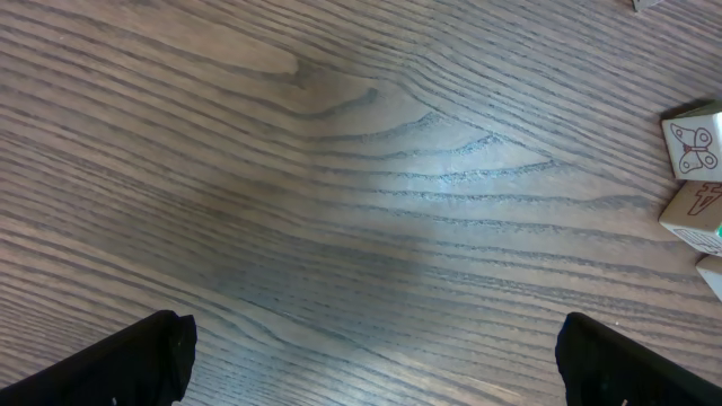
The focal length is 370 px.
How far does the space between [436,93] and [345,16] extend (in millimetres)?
56

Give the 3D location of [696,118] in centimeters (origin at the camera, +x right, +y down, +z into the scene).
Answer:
(14.7, -3.7, 15.9)

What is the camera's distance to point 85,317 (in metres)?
0.185

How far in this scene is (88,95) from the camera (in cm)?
17.3

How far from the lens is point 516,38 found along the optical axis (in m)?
0.174

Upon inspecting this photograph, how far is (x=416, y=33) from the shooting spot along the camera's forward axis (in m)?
0.173

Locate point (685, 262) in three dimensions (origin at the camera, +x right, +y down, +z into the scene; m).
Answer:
(0.167, 0.030, 0.188)

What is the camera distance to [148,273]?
183 mm

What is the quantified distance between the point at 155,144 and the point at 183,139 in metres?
0.014

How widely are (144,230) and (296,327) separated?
0.294 ft

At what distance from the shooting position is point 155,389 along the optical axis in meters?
0.083

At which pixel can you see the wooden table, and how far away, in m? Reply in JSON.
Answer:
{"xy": [340, 169], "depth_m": 0.180}

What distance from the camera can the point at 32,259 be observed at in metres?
0.181

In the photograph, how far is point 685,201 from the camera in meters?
0.175

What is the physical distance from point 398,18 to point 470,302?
0.145 meters

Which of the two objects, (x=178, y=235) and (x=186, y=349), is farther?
(x=178, y=235)

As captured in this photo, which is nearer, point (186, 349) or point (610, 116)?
point (186, 349)
